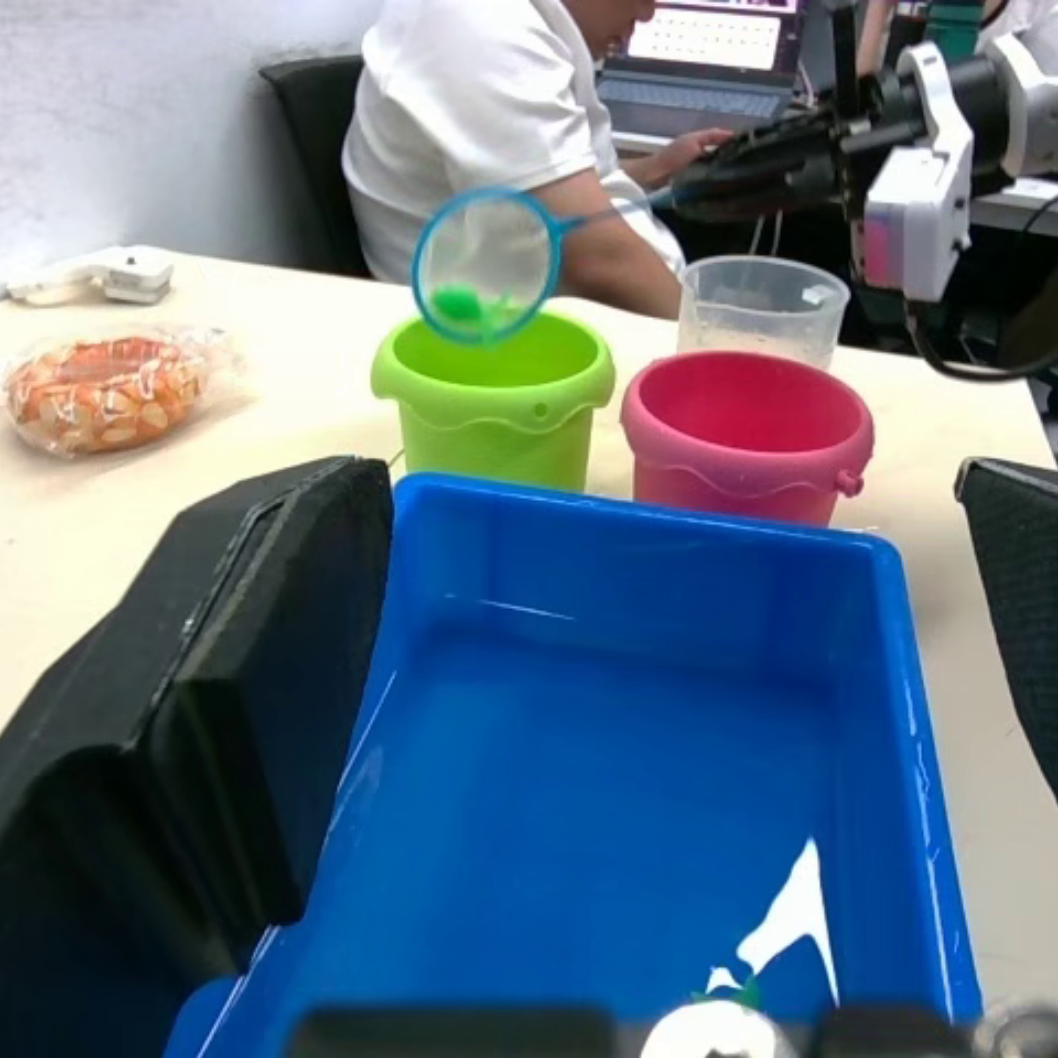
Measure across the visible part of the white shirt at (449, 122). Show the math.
True span ≈ 27.7 cm
Endpoints: (344, 157), (593, 75)
Span in the image = √((593 - 344)² + (157 - 75)²) = 262 px
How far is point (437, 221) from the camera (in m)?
0.38
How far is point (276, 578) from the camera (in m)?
0.07
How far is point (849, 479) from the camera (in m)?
0.32
